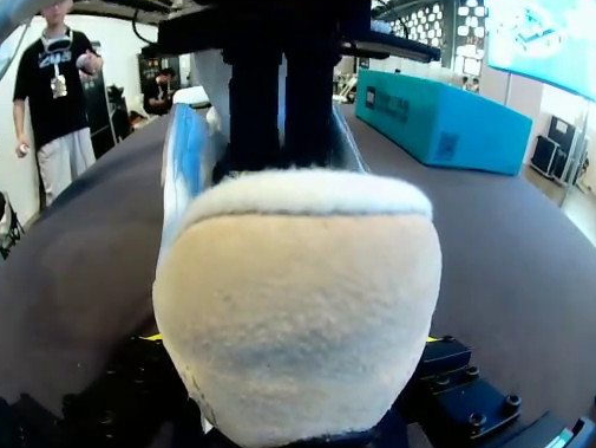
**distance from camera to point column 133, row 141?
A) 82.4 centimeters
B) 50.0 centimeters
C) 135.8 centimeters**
B

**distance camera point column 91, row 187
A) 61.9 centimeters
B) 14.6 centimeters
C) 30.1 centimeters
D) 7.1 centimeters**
C

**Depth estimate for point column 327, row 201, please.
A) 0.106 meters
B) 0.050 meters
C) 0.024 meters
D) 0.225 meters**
B

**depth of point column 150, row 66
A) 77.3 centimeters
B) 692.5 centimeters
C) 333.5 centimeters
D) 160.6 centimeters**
C

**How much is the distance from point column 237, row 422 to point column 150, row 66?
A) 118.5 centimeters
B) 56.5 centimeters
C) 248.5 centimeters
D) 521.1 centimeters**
D

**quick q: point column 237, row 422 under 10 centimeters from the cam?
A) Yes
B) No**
A

